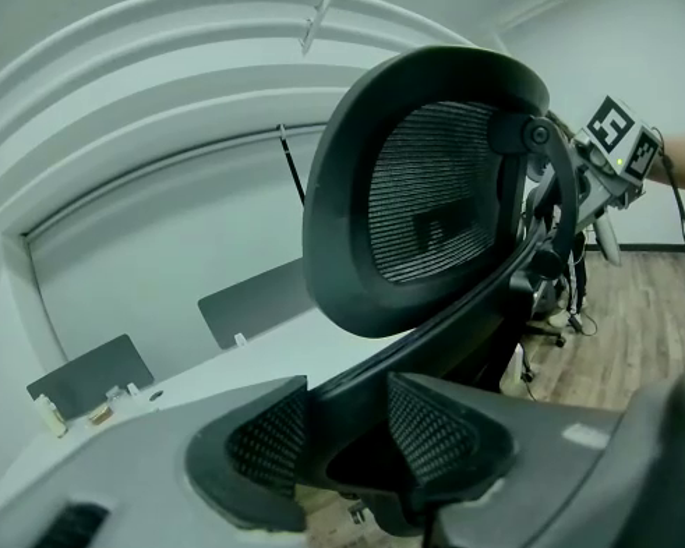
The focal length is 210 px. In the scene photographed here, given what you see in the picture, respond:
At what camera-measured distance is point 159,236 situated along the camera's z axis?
88.5 centimetres

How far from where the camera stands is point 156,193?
0.85 metres

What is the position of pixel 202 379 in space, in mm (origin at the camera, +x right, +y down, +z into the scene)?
(-512, 389, 640)

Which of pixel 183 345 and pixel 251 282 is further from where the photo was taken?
pixel 183 345

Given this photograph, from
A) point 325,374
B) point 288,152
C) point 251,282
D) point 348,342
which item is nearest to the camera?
point 325,374

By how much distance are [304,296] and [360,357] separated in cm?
46.8

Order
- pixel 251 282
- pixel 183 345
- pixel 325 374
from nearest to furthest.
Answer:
pixel 325 374 → pixel 251 282 → pixel 183 345

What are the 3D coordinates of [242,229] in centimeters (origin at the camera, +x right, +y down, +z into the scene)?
(-55.0, -24.7, 107.8)

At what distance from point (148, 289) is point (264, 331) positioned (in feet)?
2.29

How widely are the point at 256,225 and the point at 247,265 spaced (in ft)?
0.76

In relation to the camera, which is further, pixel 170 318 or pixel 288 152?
pixel 288 152

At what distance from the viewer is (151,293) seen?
2.875 ft

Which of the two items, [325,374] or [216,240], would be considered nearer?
[325,374]

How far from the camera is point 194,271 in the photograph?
3.213 feet

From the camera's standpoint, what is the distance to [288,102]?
0.95 metres

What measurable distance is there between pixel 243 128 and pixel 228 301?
0.95 meters

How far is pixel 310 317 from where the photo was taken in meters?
0.88

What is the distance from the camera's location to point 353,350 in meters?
0.56

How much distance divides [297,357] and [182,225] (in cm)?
92.8

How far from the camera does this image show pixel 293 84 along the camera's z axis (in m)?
0.93

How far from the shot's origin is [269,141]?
1.09 meters

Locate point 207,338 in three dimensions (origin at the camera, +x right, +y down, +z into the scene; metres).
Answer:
(-0.746, 0.353, 1.015)

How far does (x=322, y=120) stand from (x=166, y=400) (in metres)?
1.66
